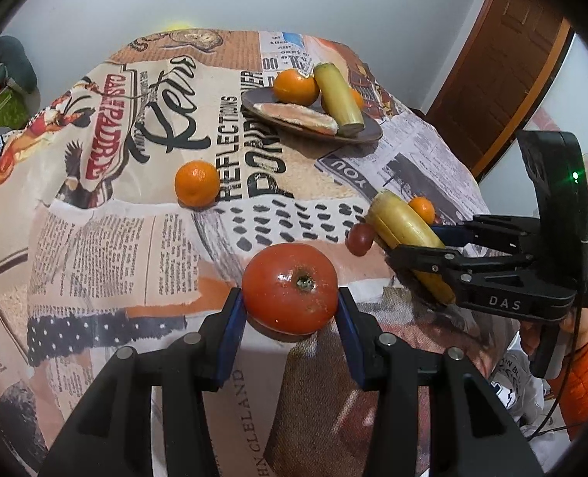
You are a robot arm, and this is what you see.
Find the real distance, not the image one, between the tomato at x=290, y=288 and pixel x=97, y=197.
1. 195 mm 2. 116 mm
Answer:
1. 195 mm
Give me the range from the camera to the tomato at x=290, y=288.
1. 99 mm 2. 159 mm
Answer:
1. 99 mm
Depth estimate for pixel x=223, y=132, please.
1. 234 mm 2. 134 mm 3. 76 mm
Answer:
1. 234 mm
How much distance lies between pixel x=403, y=61 and pixel x=274, y=131, point to point?
1. 1862 mm 2. 3043 mm
Answer:
1. 1862 mm
Pick the nearer of pixel x=217, y=350 and pixel x=97, y=197.
1. pixel x=97, y=197 2. pixel x=217, y=350
Answer:
2. pixel x=217, y=350
Of pixel x=364, y=338 and pixel x=274, y=131, which one is farther from the camera?
1. pixel x=274, y=131 2. pixel x=364, y=338
Answer:
1. pixel x=274, y=131
Along the viewing direction, how far away is pixel x=403, y=61?
1. 644 mm 2. 1321 mm
Answer:
2. 1321 mm
